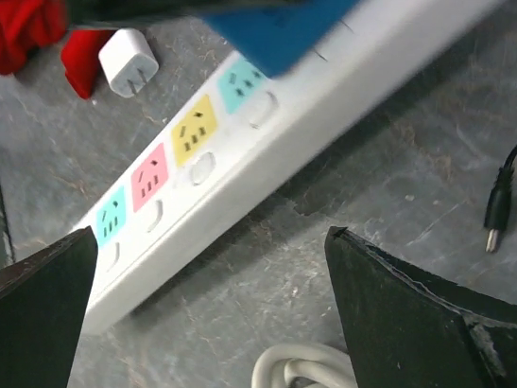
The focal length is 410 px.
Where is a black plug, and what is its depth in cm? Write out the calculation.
Pixel: (498, 207)
Endpoints: (490, 252), (507, 167)
Size in pixels = √((507 − 490)² + (252 − 167)²) = 87 px
True size ≈ 3.7 cm
Distance from the camera = focal length × true size ÷ size in pixels = 410 × 3.7 ÷ 87 = 17.4 cm
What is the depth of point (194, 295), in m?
0.26
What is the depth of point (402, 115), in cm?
20.8
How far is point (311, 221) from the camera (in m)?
0.22
